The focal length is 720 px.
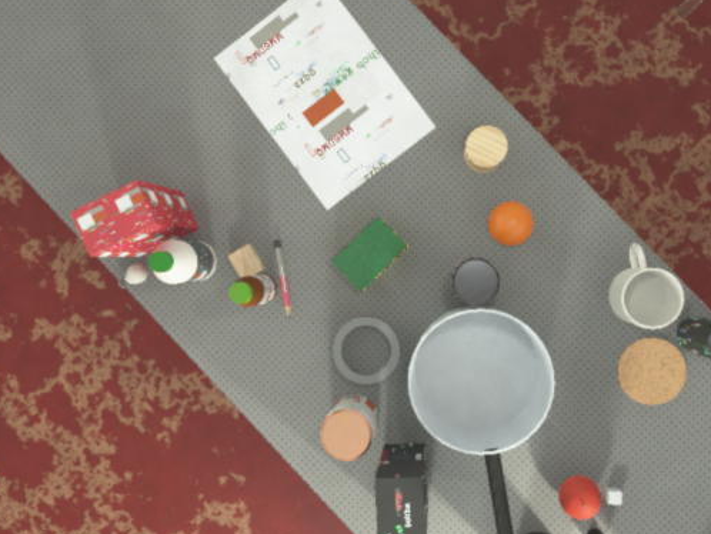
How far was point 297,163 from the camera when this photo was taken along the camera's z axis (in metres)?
1.122

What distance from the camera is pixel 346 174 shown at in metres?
1.114

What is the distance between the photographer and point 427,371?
1.100 m

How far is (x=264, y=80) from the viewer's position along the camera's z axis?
1.126m

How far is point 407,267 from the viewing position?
1.105 m

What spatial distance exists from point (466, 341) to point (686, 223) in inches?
32.93

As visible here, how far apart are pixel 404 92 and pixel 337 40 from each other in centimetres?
13.2

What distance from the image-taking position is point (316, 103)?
1.117 metres

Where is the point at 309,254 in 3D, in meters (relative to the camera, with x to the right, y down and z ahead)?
(-0.071, -0.020, 1.123)

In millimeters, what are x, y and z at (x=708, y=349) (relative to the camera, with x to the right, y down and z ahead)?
(468, 108, 930)

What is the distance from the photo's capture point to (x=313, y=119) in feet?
3.669

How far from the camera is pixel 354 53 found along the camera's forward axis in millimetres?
1109

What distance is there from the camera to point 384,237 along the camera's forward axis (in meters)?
1.072

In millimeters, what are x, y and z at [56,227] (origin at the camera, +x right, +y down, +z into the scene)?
(-733, -98, 1811)
